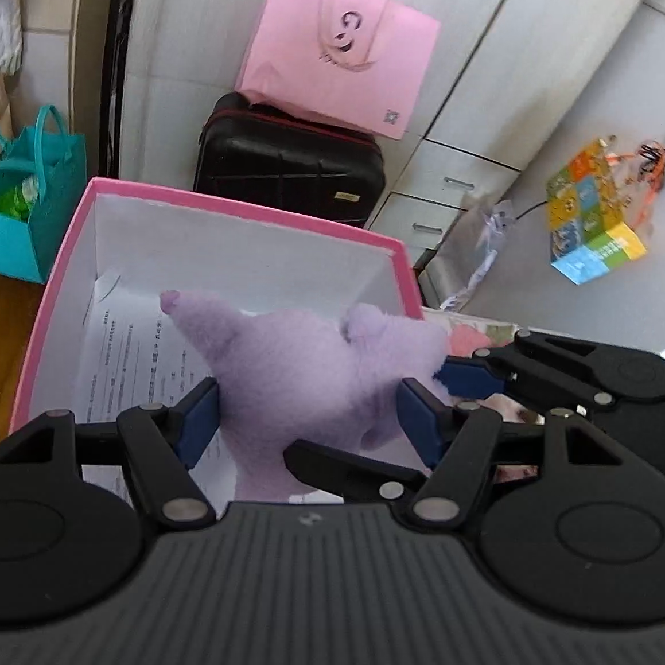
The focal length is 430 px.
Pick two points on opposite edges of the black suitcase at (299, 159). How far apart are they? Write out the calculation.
Real size ≈ 35.4 cm
Edges: (199, 138), (384, 178)
Apparent size = √((384 - 199)² + (178 - 138)²) = 189 px
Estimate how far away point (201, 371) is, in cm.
29.1
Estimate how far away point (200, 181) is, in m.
0.76
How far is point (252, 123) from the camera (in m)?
0.73
